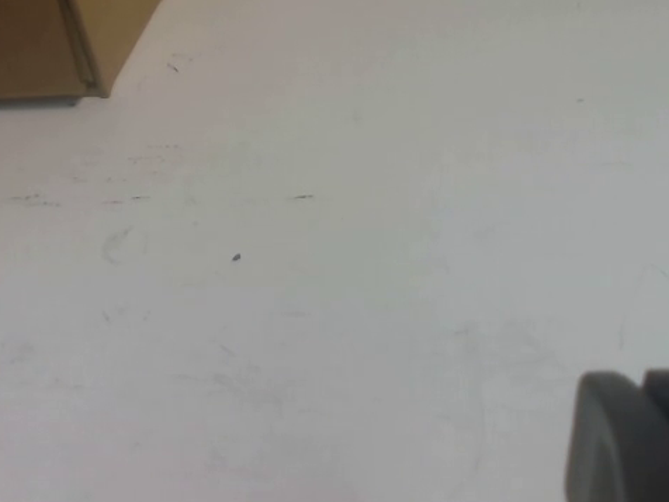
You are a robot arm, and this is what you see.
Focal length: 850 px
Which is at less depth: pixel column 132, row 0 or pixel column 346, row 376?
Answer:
Pixel column 346, row 376
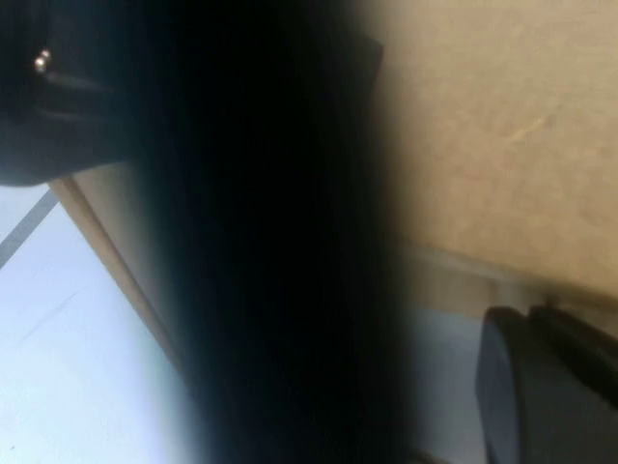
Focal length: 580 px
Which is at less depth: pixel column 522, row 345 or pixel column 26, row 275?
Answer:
Pixel column 522, row 345
